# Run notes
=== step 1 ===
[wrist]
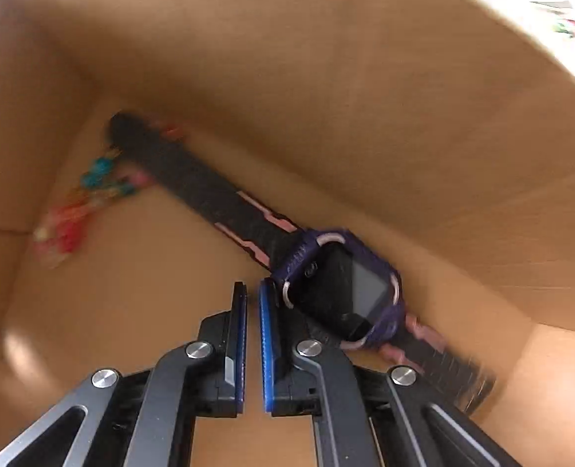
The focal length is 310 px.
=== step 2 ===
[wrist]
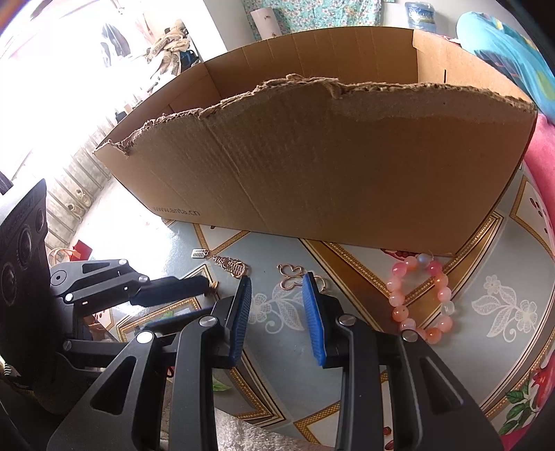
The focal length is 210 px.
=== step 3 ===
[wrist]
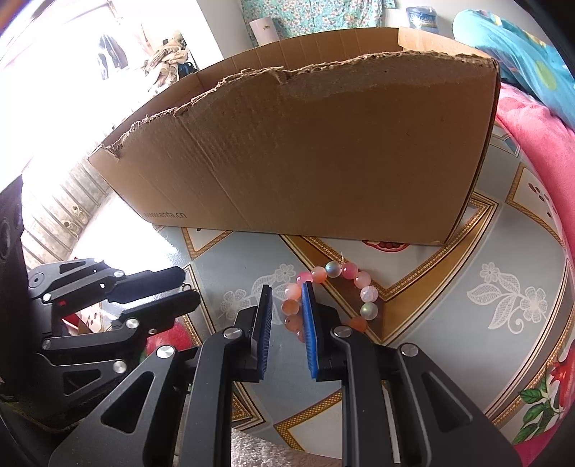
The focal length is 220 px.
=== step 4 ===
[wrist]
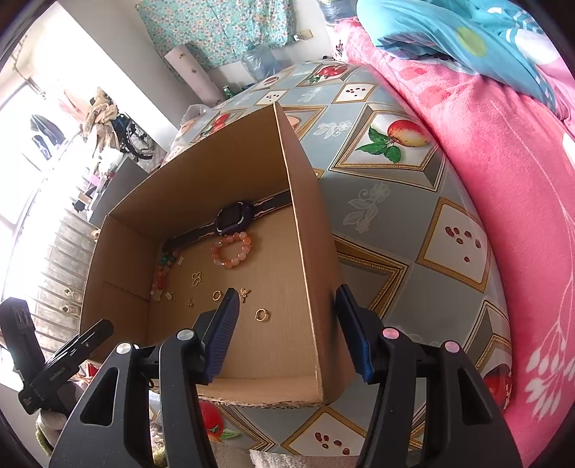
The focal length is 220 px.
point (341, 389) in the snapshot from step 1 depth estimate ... 0.062 m.
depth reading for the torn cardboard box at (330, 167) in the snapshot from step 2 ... 0.086 m.
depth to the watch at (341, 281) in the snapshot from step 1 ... 0.118 m.
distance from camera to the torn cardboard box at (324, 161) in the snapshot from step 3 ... 0.094 m.
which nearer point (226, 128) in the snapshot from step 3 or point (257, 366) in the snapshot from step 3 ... Point (257, 366) in the snapshot from step 3.
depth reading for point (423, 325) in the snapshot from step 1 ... 0.130 m.
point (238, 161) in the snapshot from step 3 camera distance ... 0.108 m.
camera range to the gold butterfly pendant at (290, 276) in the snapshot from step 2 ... 0.142 m.
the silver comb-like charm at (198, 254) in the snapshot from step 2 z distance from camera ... 0.179 m.
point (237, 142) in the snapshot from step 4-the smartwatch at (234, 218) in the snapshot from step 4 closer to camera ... Point (237, 142) in the snapshot from step 4.
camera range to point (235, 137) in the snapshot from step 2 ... 0.086 m.
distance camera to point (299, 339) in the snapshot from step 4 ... 0.183 m.
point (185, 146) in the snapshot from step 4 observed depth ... 0.499 m.
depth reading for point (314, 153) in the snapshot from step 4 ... 0.280 m.
